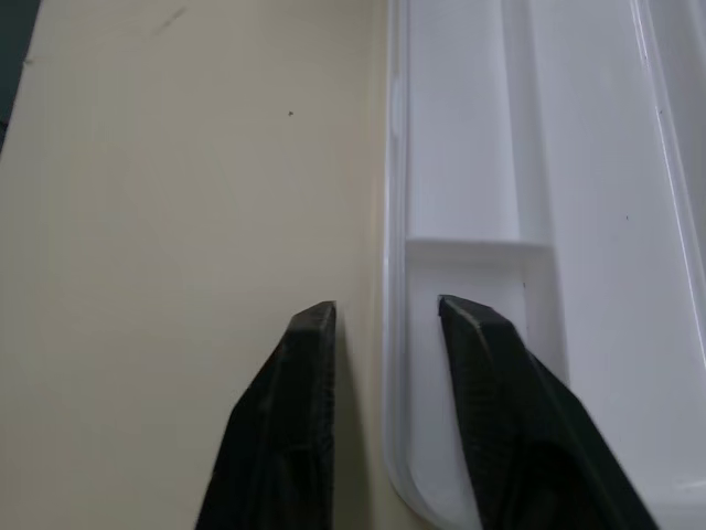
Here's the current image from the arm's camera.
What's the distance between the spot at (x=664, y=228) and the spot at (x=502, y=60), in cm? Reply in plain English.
~6.9 cm
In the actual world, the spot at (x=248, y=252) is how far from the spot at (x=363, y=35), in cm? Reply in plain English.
Estimated: 8.0 cm.
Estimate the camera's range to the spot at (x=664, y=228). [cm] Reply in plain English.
Approximately 12.0 cm.
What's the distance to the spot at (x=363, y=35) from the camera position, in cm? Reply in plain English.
I'd estimate 13.8 cm.
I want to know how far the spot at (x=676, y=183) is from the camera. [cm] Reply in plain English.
About 12.4 cm from the camera.
